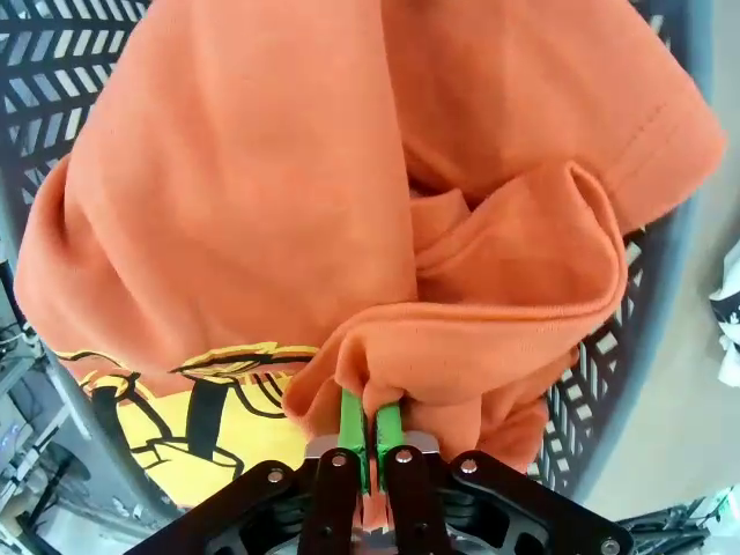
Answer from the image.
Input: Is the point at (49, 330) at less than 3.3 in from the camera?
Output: no
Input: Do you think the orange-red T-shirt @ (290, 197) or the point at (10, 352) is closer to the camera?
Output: orange-red T-shirt @ (290, 197)
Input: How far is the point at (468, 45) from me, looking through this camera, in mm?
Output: 103
